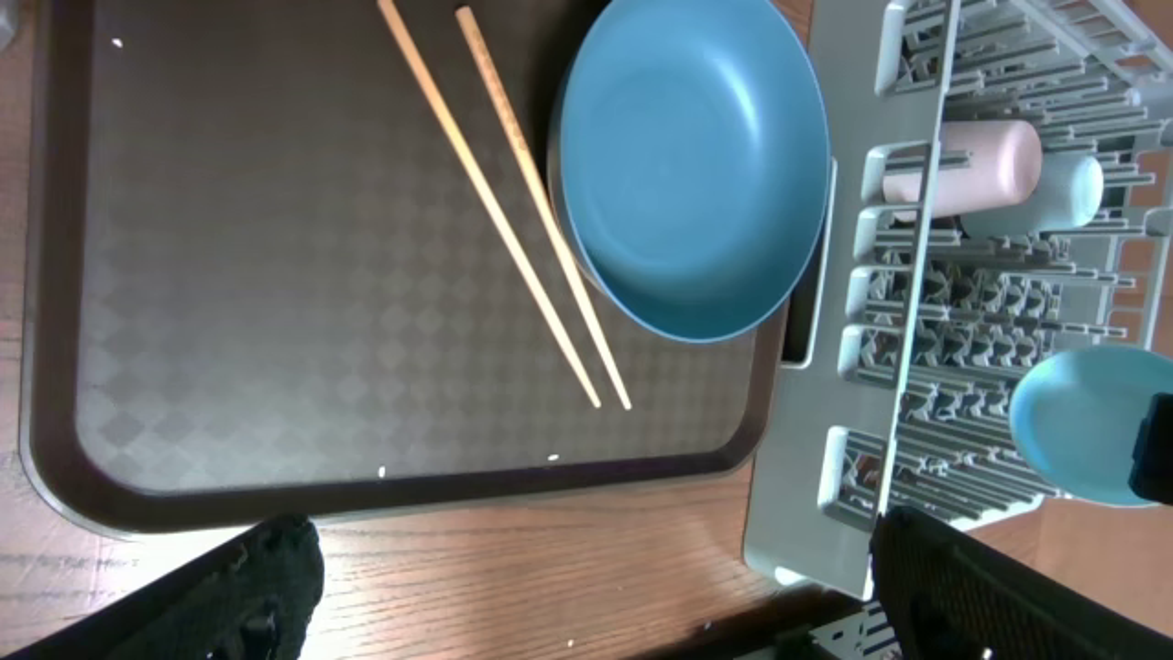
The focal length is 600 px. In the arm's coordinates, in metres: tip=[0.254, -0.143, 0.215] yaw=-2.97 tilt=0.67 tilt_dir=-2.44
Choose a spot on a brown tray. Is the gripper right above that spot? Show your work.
Brown tray: at (295, 358)
Where the gripper would land: (320, 347)
Gap right in the picture ≈ -0.011 m
Gap up in the picture ≈ -0.004 m
Picture right, in the arm's axes = (cos(yaw), sin(yaw)) = (cos(-2.97), sin(-2.97)) = (-0.985, -0.171)
Picture up, in the arm's axes = (-sin(yaw), cos(yaw)) = (0.171, -0.985)
Move = gap right × picture right + gap up × picture up = -0.011 × (-0.985, -0.171) + (-0.004) × (0.171, -0.985) = (0.010, 0.006) m
Goal = tip + move = (0.254, -0.143) + (0.010, 0.006) = (0.264, -0.137) m
Length of the move = √(0.010² + 0.006²) = 0.012 m
Lined up (within 0.02 m)? 0.012 < 0.02, so yes
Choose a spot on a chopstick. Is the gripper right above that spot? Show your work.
Chopstick: at (490, 204)
Where the gripper would land: (320, 347)
Gap right in the picture ≈ 0.086 m
Gap up in the picture ≈ 0.070 m
Picture right, in the arm's axes = (cos(yaw), sin(yaw)) = (cos(-2.97), sin(-2.97)) = (-0.985, -0.171)
Picture up, in the arm's axes = (-sin(yaw), cos(yaw)) = (0.171, -0.985)
Move = gap right × picture right + gap up × picture up = 0.086 × (-0.985, -0.171) + 0.070 × (0.171, -0.985) = (-0.073, -0.084) m
Goal = tip + move = (0.254, -0.143) + (-0.073, -0.084) = (0.181, -0.227) m
Length of the move = √((-0.073)² + (-0.084)²) = 0.111 m
Lined up (within 0.02 m)? 0.111 ≥ 0.02, so no
